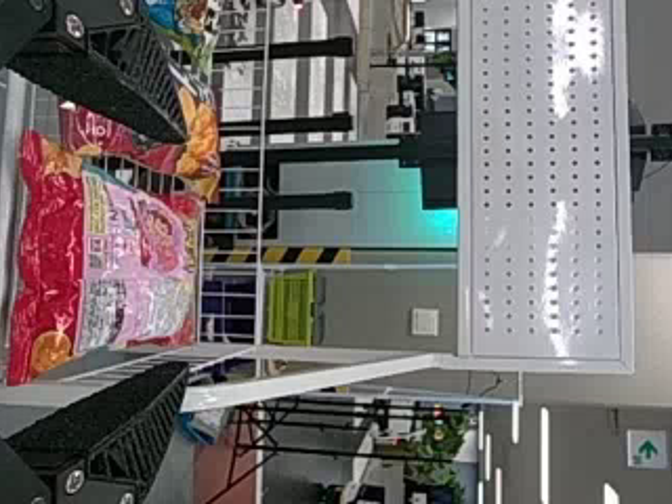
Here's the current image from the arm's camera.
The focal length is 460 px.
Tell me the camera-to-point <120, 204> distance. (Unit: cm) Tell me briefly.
I'd say 40 cm.
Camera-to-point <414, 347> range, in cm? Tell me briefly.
Estimated at 216 cm.
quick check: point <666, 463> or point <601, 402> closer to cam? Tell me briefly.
Point <601, 402>, I think.
